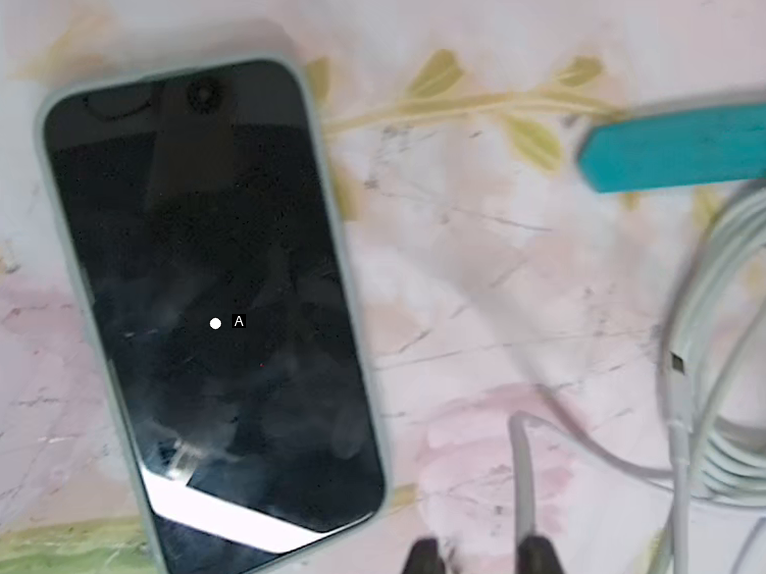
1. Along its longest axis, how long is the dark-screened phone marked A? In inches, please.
Approximately 6 inches.
